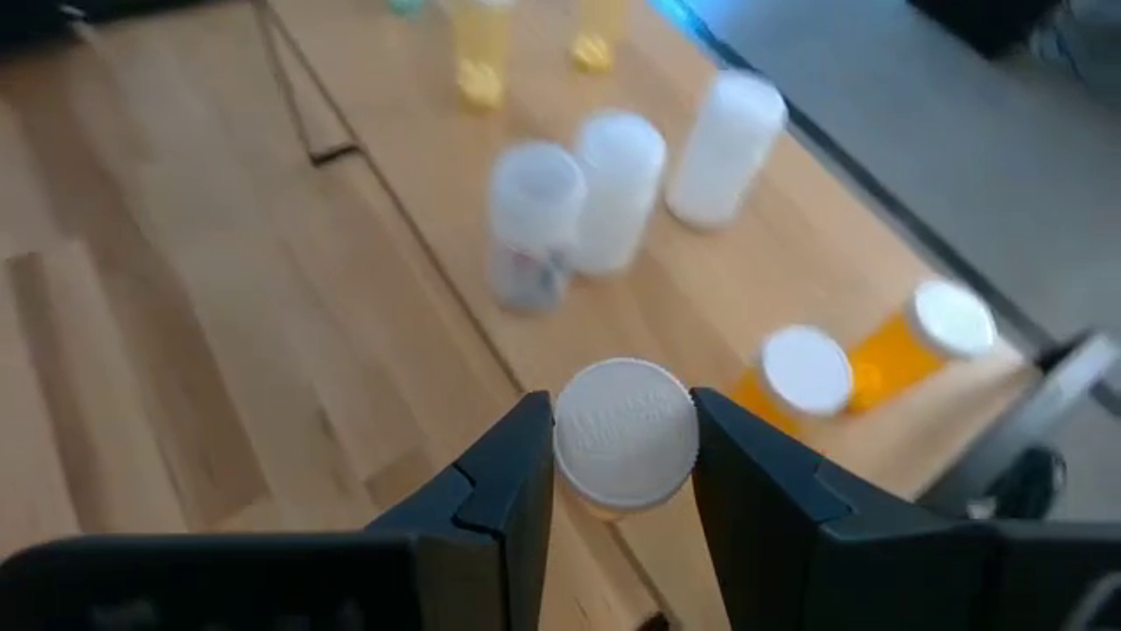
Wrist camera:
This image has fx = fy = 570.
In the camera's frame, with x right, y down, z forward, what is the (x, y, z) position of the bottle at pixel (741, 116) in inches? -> (2.5, -3.0, 8.4)
